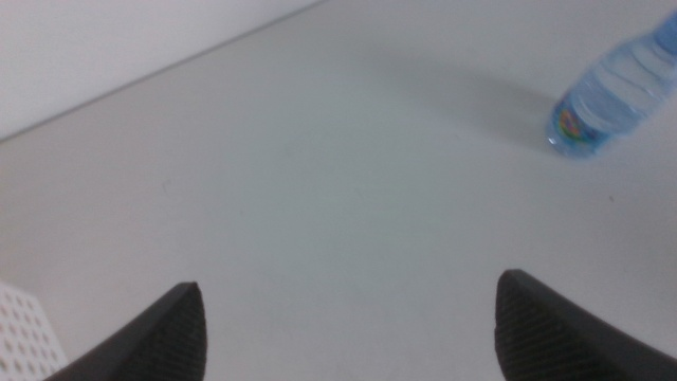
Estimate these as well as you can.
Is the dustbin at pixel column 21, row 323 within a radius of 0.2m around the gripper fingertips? no
